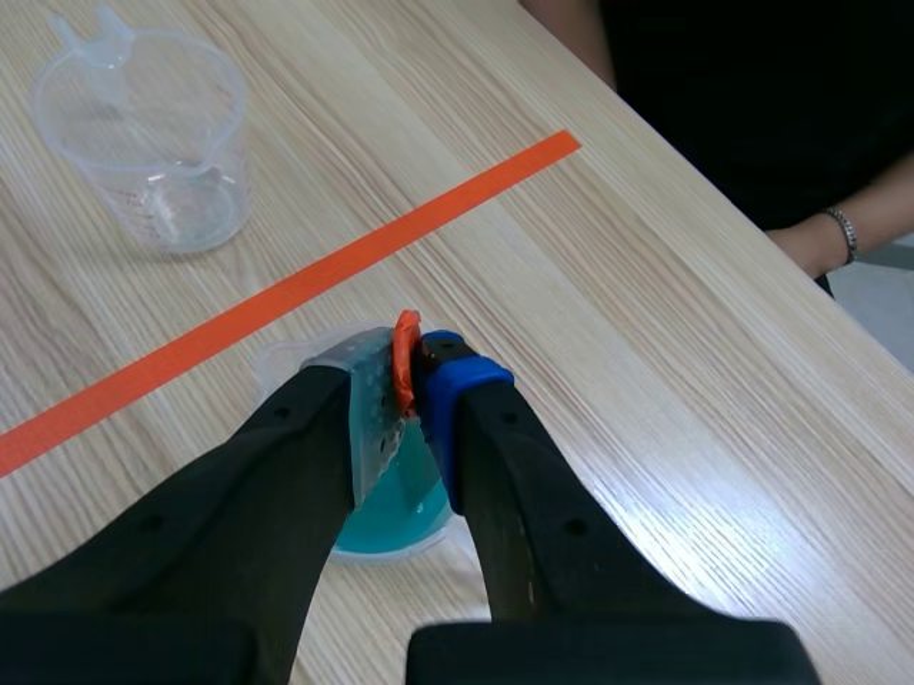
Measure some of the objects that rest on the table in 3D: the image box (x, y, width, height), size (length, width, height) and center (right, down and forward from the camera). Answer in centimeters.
clear plastic cup: [33, 6, 215, 247]; [11.0, 9.1, 8.4]; [-15.8, -10.9, 30.9] cm

